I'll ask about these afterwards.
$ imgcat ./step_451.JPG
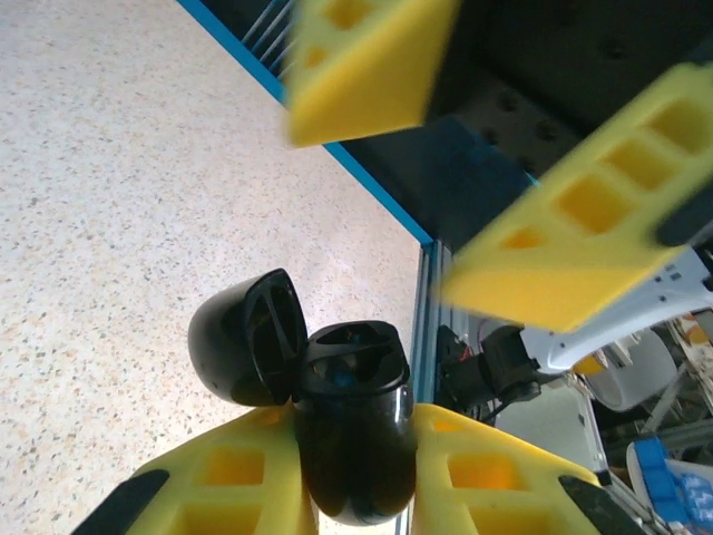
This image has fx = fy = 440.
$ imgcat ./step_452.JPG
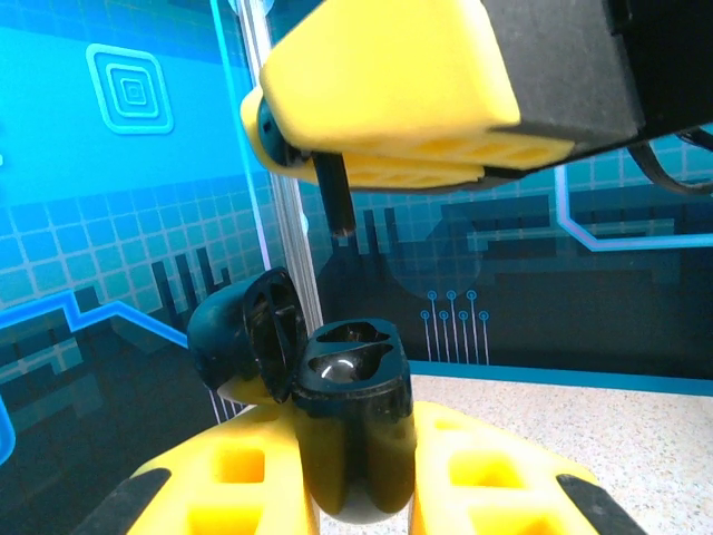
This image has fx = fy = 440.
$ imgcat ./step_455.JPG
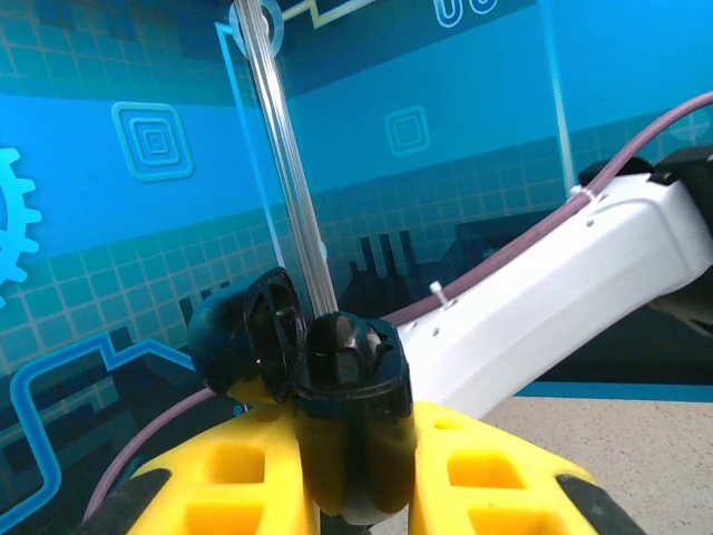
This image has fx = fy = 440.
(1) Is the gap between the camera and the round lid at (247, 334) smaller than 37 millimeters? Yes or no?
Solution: No
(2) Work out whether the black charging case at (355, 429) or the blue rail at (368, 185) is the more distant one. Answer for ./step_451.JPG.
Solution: The blue rail
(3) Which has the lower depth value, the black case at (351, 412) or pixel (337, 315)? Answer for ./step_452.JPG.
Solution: The black case at (351, 412)
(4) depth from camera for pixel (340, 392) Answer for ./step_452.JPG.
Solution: 64 millimeters
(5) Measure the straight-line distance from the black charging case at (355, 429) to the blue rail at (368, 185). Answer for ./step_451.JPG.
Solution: 701 millimeters
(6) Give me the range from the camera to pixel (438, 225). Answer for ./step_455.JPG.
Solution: 784 millimeters
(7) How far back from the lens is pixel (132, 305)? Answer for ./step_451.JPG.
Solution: 340 millimeters
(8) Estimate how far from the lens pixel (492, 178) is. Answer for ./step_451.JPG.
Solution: 737 millimeters
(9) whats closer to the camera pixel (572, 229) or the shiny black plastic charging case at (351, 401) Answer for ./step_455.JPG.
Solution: The shiny black plastic charging case at (351, 401)
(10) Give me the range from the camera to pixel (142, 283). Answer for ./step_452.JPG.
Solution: 605 millimeters
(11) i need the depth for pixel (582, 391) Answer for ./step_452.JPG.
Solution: 653 millimeters
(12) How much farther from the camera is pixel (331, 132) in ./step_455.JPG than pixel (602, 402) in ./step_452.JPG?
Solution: 214 millimeters
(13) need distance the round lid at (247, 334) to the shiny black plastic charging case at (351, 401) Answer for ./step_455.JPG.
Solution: 22 millimeters
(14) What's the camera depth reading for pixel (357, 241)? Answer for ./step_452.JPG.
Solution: 849 millimeters
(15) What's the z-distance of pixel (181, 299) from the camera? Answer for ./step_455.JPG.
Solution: 657 millimeters
